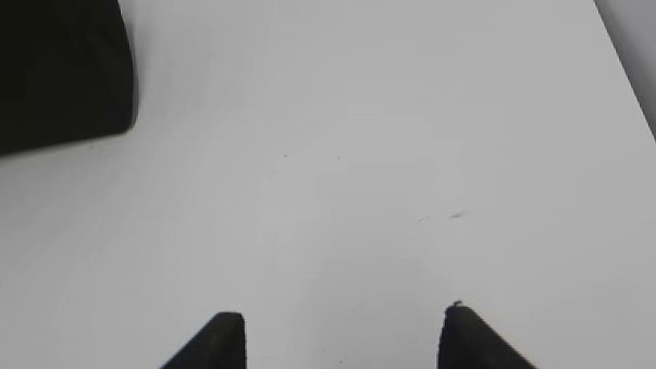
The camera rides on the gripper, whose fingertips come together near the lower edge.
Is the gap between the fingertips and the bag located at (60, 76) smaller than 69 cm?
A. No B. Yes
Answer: B.
